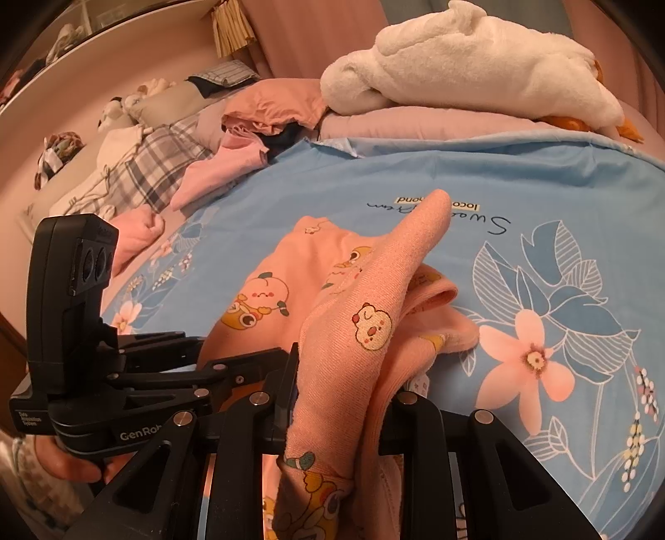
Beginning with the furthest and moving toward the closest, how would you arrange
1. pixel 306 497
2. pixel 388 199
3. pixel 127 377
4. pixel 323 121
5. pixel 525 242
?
pixel 323 121, pixel 388 199, pixel 525 242, pixel 127 377, pixel 306 497

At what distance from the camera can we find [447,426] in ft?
0.23

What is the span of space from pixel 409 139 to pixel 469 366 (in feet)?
1.06

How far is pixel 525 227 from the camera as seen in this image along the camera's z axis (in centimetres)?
20.2

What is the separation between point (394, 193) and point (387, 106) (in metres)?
0.25

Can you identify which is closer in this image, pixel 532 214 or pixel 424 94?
pixel 532 214

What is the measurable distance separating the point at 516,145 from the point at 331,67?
37.8cm

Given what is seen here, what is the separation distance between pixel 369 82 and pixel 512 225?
0.36 meters

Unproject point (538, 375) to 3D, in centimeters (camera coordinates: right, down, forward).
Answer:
(13.6, 5.8, 12.2)

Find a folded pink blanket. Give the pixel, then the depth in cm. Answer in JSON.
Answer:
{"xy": [437, 121], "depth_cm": 31.2}

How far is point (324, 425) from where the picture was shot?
0.07 metres

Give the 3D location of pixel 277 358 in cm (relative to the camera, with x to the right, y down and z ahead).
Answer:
(-3.2, 4.2, 14.6)

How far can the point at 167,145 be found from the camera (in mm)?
695

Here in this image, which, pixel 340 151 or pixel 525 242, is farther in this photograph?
pixel 340 151

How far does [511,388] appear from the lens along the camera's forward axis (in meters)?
0.13

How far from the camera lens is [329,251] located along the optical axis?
0.19 meters

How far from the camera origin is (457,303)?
0.18m

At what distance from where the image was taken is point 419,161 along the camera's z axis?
310 mm
